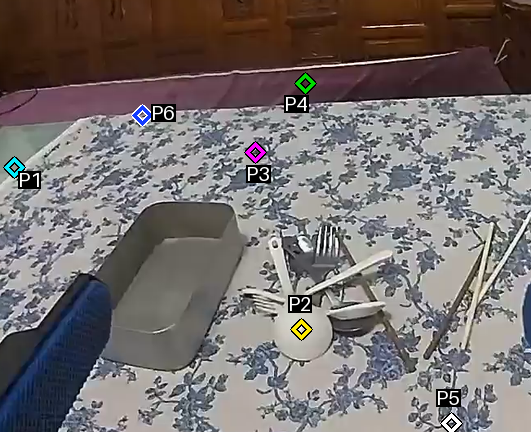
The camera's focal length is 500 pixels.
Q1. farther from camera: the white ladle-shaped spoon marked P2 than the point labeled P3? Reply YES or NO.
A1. NO.

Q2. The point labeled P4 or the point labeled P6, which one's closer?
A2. The point labeled P6.

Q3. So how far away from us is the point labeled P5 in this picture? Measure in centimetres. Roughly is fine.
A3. 36 cm.

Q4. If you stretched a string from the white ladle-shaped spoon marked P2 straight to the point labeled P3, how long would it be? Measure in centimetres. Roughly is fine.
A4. 41 cm.

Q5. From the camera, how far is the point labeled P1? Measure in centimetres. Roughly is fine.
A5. 93 cm.

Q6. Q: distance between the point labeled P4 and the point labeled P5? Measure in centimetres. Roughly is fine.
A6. 114 cm.

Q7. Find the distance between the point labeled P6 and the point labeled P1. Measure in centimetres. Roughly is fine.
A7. 29 cm.

